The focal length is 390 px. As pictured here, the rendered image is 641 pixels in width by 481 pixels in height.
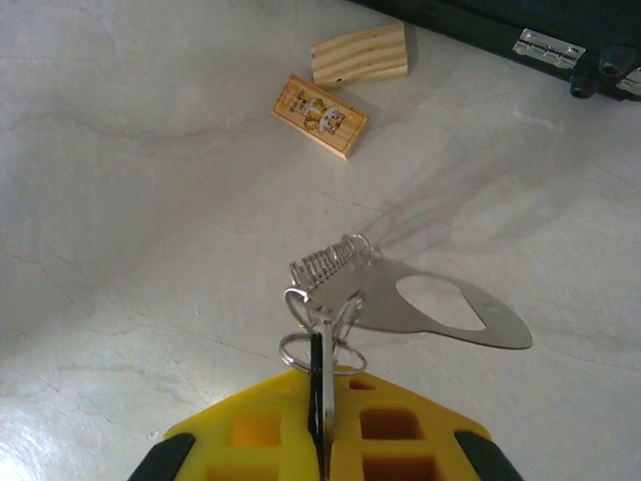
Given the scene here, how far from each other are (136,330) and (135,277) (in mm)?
40

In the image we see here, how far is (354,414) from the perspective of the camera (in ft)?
0.231

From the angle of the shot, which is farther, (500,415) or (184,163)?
(184,163)

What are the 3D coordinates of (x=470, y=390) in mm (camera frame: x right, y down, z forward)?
(99, 95, 250)

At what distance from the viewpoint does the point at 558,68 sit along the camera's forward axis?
8.56 inches

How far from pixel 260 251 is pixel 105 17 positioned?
21.8 cm

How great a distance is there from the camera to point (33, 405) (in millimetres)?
316

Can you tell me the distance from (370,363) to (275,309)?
74 mm

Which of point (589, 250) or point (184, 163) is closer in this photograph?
point (589, 250)

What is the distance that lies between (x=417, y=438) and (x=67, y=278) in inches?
12.76

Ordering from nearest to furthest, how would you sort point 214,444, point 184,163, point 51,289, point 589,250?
point 214,444, point 589,250, point 184,163, point 51,289

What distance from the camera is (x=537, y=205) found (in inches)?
9.49

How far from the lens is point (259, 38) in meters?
0.275

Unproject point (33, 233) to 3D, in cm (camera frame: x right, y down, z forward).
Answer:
(-22.8, -0.6, 31.4)

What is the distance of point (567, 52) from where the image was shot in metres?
0.198

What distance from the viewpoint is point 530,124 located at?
241mm

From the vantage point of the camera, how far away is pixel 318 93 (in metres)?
0.252

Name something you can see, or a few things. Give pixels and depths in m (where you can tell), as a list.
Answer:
- keyring [442, 301]
- keys [317, 373]: 0.078 m
- plain tan wooden block [359, 52]: 0.248 m
